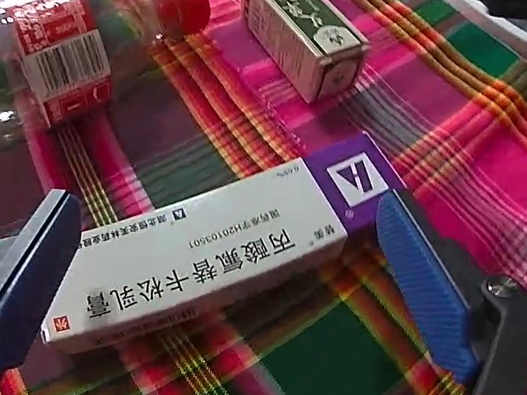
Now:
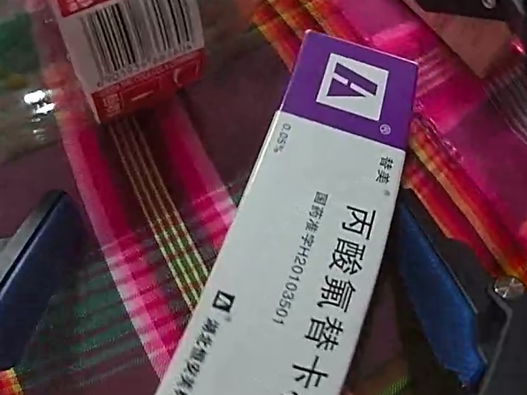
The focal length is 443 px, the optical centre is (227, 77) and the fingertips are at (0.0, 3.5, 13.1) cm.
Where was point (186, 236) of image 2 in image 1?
[108, 203]
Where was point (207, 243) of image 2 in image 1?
[124, 212]
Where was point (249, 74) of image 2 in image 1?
[150, 97]
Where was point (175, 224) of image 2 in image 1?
[102, 199]
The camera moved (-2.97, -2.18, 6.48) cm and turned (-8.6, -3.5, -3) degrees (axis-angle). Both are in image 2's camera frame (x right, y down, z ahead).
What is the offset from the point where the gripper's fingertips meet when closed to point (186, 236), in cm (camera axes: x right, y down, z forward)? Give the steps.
In image 1: (108, 203)
Lens distortion: small
Without the rotation = (108, 203) rotated by (8.6, 3.5, 3) degrees = (135, 127)
Shift in y = 127 - 236 = -109 px
Pixels from centre = 127 - 77 = 50 px
Depth = (focal length · move down - pixels from centre · move ahead) / shift = (443 · (-2.18) - 50 · 6.48) / (-109) = (-965.74 - 324) / (-109) = -1289.74 / (-109) = 11.8 cm
Right of the camera ≈ -1.2 cm
Down from the camera ≈ 4.5 cm
From the fingertips = (right, down, depth) - fingertips = (-1.2, 4.5, 11.8) - (0.0, 3.5, 13.1) = (-1.2, 1.0, -1.3) cm
Would closing now pinch that exact spot? yes
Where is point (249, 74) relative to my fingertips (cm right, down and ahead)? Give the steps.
In image 1: (150, 97)
Lens distortion: small
Without the rotation = (150, 97) rotated by (8.6, 3.5, 3) degrees = (178, 27)
Shift in x = 178 - 249 = -71 px
Pixels from centre = 178 - 227 = -49 px
Depth = (focal length · move right - pixels from centre · move ahead) / shift = (443 · (-2.97) - (-49) · 6.48) / (-71) = (-1315.71 - (-317.52)) / (-71) = -998.19 / (-71) = 14.1 cm
Right of the camera = (x - centre x) · depth / focal length = (249 - 227) · 14.1 / 443 = 0.7 cm
Down from the camera = (y - centre y) · depth / focal length = (74 - 77) · 14.1 / 443 = -0.1 cm
From the fingertips = (right, down, depth) - fingertips = (0.7, -0.1, 14.1) - (0.0, 3.5, 13.1) = (0.7, -3.6, 1.0) cm
Would closing now pinch that exact spot? no
